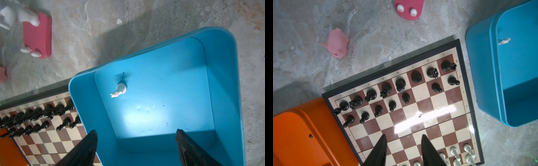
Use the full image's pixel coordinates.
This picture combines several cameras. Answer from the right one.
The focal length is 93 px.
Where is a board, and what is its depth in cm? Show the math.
Position in the image: (450, 129)
Endpoints: (351, 149), (471, 100)
Size in pixels = sqrt((471 - 351)^2 + (149 - 100)^2) = 130 px
Physical size: about 28.5 cm
Distance = focal length * physical size / size in pixels = 93 * 28.5 / 130 = 20.4 cm
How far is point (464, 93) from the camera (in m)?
0.194
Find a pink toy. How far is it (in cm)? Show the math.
Position in the image: (337, 43)
Endpoints: (329, 51), (346, 35)
Size in pixels = sqrt((346 - 329)^2 + (51 - 35)^2) = 23 px
Physical size: about 3.9 cm
Distance = focal length * physical size / size in pixels = 93 * 3.9 / 23 = 15.8 cm
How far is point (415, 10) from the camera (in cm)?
15.8
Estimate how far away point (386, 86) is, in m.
0.178
